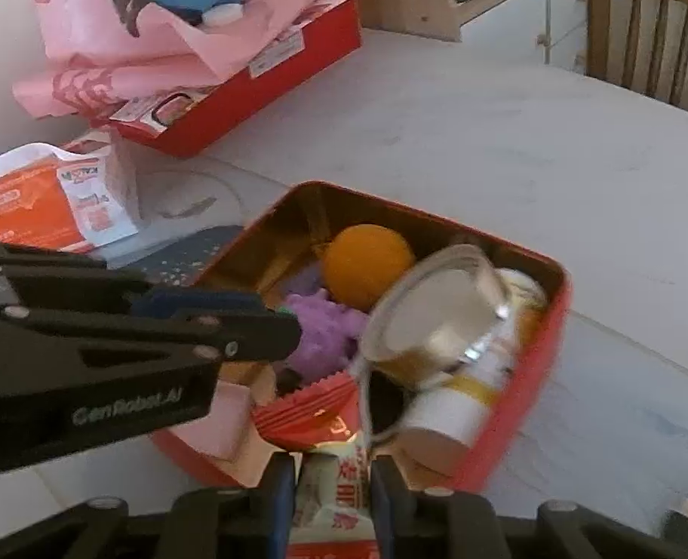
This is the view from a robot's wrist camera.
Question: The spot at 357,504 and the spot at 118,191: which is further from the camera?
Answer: The spot at 118,191.

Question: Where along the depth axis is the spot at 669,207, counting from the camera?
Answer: 0.381 m.

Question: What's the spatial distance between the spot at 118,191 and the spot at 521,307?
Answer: 0.322 m.

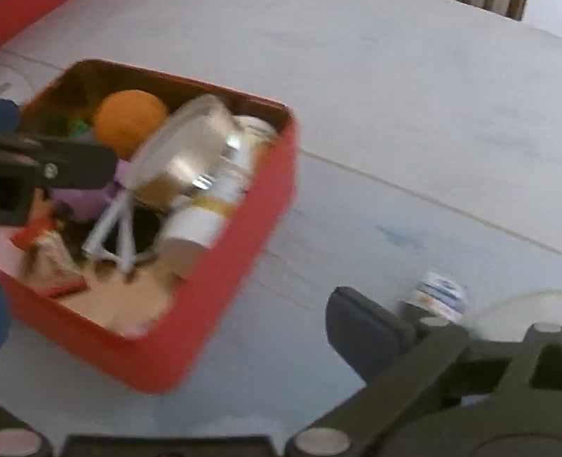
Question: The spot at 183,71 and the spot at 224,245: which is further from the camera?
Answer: The spot at 183,71.

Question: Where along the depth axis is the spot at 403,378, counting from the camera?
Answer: 0.079 m.

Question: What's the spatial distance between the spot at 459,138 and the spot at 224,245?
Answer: 0.228 m.

